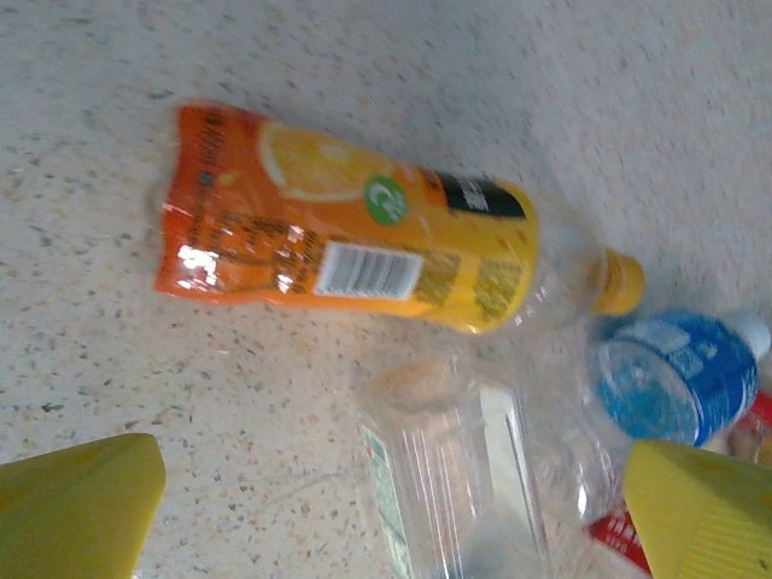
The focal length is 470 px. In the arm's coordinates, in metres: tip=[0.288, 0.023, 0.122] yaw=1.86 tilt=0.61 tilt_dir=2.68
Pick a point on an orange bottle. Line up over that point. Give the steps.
Orange bottle: pixel (350, 253)
Where the gripper would land: (276, 362)
Gap right in the image ~ 0.010 m
Gap up in the image ~ 0.043 m
Image right, in the arm's axes = (cos(yaw), sin(yaw)) = (cos(1.86), sin(1.86)) = (-0.285, 0.958)
Image up, in the arm's axes = (-sin(yaw), cos(yaw)) = (-0.958, -0.285)
Move = gap right * image right + gap up * image up = 0.010 * (-0.285, 0.958) + 0.043 * (-0.958, -0.285) = (-0.044, -0.003) m
New position = tip + move = (0.288, 0.023) + (-0.044, -0.003) = (0.244, 0.020) m
Distance to move = sqrt((-0.044)**2 + (-0.003)**2) = 0.044 m
Lined up already (within 0.02 m)? 0.044 >= 0.02, so no
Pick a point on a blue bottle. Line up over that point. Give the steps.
Blue bottle: pixel (676, 373)
Where the gripper would land: (276, 362)
Gap right in the image ~ 0.166 m
Gap up in the image ~ -0.008 m
Image right, in the arm's axes = (cos(yaw), sin(yaw)) = (cos(1.86), sin(1.86)) = (-0.285, 0.958)
Image up, in the arm's axes = (-sin(yaw), cos(yaw)) = (-0.958, -0.285)
Move = gap right * image right + gap up * image up = 0.166 * (-0.285, 0.958) + (-0.008) * (-0.958, -0.285) = (-0.040, 0.161) m
New position = tip + move = (0.288, 0.023) + (-0.040, 0.161) = (0.248, 0.184) m
Distance to move = sqrt((-0.040)**2 + 0.161**2) = 0.166 m
Lined up already (within 0.02 m)? 0.166 >= 0.02, so no
